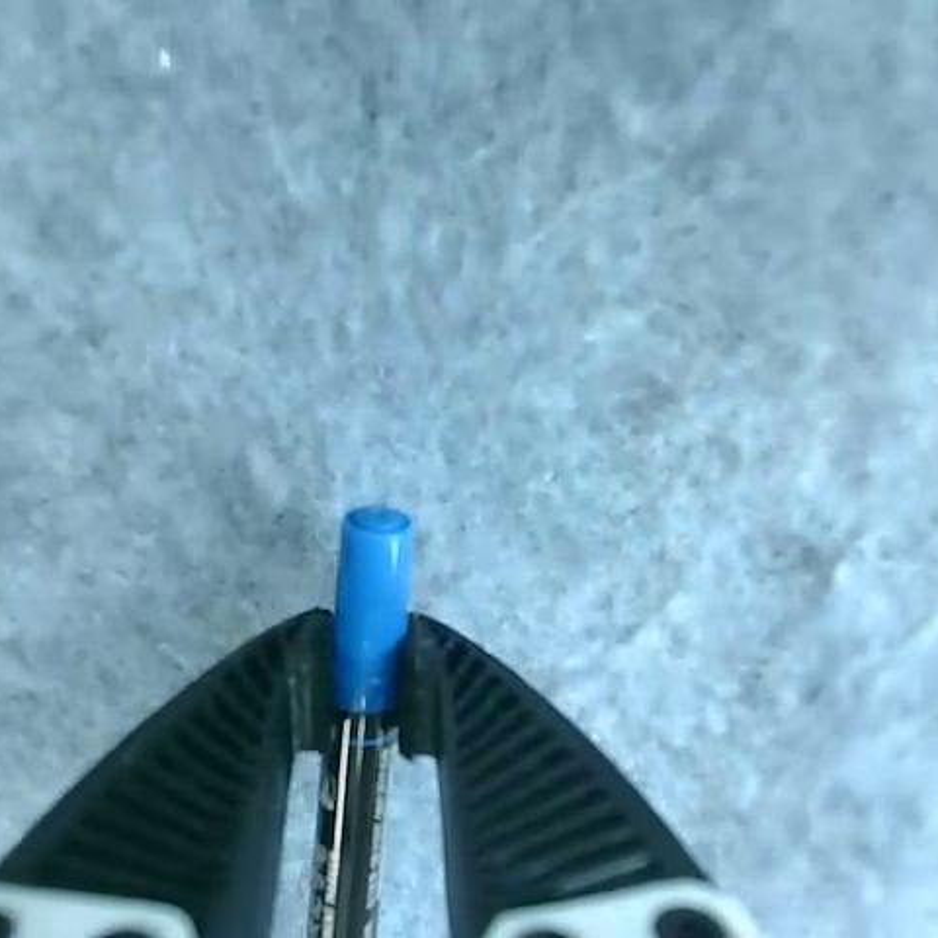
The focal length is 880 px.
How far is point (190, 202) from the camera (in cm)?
10.9
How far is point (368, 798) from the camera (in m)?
0.12
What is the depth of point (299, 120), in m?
0.10
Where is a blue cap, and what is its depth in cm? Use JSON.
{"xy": [378, 536], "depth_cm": 11.0}
